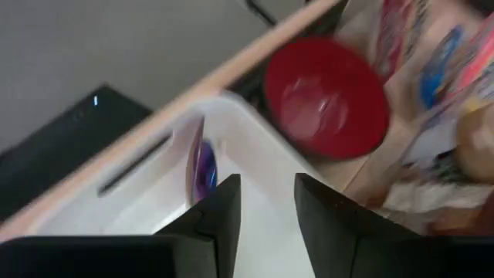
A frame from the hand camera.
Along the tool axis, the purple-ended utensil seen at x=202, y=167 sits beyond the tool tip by 7.0 centimetres.
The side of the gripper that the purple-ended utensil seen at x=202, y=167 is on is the left.
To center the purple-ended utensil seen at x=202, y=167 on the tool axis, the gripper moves 4.4 centimetres left and 2.5 centimetres down.
